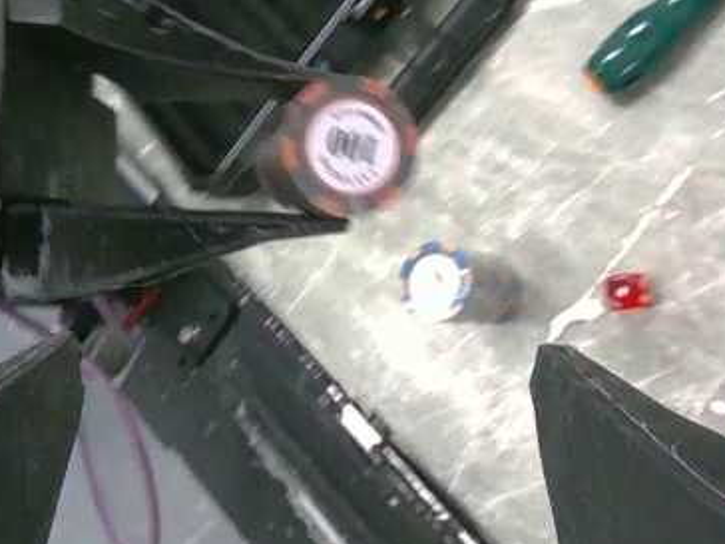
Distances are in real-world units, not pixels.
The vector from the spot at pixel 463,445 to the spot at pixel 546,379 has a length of 14.2 inches.
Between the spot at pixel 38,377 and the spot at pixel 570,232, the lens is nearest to the spot at pixel 38,377.
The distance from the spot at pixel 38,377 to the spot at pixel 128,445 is 20.6 inches.
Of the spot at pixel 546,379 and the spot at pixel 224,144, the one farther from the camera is the spot at pixel 224,144.
